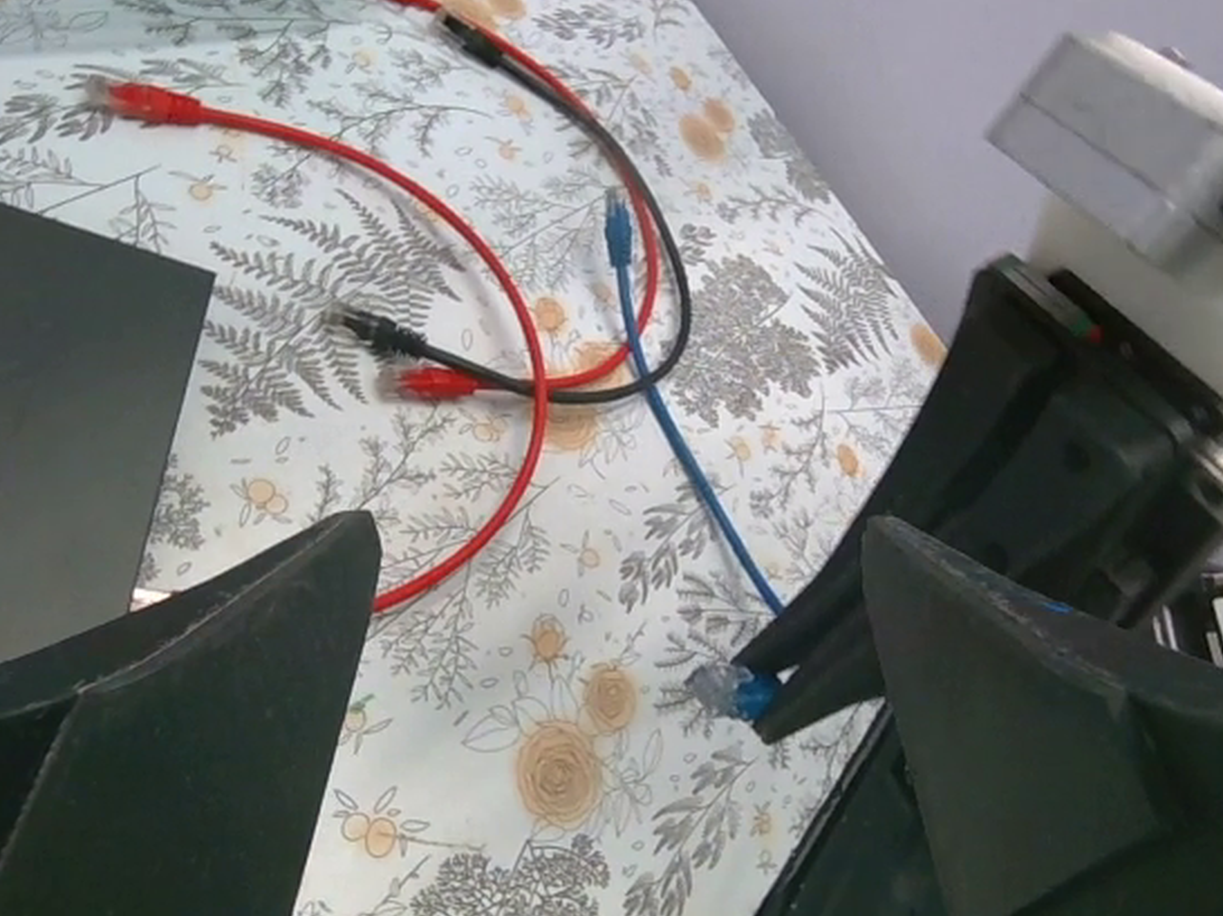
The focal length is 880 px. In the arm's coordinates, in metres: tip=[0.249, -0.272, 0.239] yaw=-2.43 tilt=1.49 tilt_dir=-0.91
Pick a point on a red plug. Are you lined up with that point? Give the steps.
Red plug: pixel (133, 99)
Going straight down, the gripper lands at: (258, 776)
Error right in the image ≈ -0.120 m
Error up in the image ≈ 0.251 m
Image right, in the arm's axes = (cos(yaw), sin(yaw)) = (cos(-2.43), sin(-2.43)) = (-0.757, -0.653)
Image up, in the arm's axes = (-sin(yaw), cos(yaw)) = (0.653, -0.757)
Move = error right * image right + error up * image up = -0.120 * (-0.757, -0.653) + 0.251 * (0.653, -0.757) = (0.255, -0.112) m
New position = tip + move = (0.249, -0.272) + (0.255, -0.112) = (0.504, -0.384) m
Distance to move = sqrt(0.255^2 + (-0.112)^2) = 0.279 m
Lined up (within 0.02 m)? 0.279 >= 0.02, so no
